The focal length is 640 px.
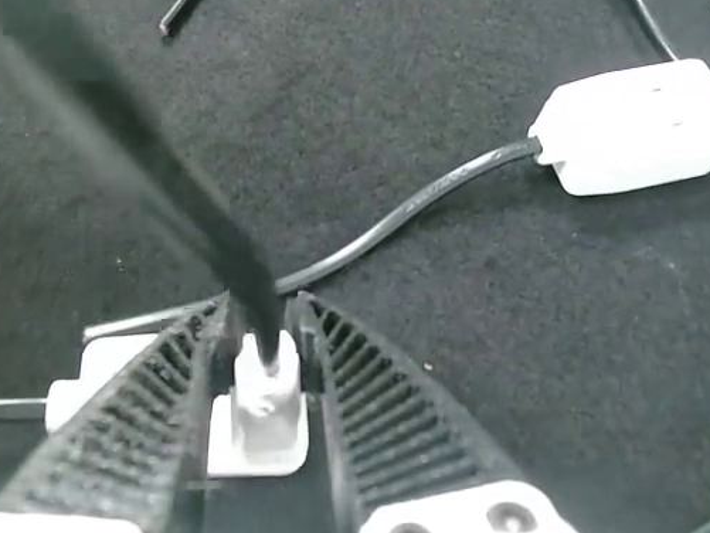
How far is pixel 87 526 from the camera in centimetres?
7.5

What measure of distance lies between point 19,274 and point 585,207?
155 mm

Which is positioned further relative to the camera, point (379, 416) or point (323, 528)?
point (323, 528)

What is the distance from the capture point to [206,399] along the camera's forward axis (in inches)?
4.06

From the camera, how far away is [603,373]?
6.61 inches

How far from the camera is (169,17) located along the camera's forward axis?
7.78 inches

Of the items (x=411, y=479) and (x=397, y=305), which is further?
(x=397, y=305)

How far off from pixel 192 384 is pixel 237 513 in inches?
2.21

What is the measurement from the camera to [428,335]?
167mm

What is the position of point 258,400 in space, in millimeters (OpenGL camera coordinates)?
(-18, -24, -118)

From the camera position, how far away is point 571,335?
0.17 metres

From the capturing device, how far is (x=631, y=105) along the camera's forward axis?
0.583 feet

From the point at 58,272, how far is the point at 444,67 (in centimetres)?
12.9

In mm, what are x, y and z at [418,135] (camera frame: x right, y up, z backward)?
(19, 39, -191)

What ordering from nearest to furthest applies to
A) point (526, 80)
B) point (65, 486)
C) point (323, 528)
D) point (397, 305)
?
point (65, 486) < point (323, 528) < point (397, 305) < point (526, 80)

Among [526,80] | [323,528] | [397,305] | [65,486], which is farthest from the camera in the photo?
[526,80]

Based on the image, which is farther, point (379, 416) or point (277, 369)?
point (277, 369)

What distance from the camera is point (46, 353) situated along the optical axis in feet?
0.51

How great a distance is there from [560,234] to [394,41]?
80mm

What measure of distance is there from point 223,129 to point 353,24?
0.190 feet

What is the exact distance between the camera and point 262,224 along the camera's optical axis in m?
0.17

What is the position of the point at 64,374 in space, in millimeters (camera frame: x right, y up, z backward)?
(-70, -26, -154)
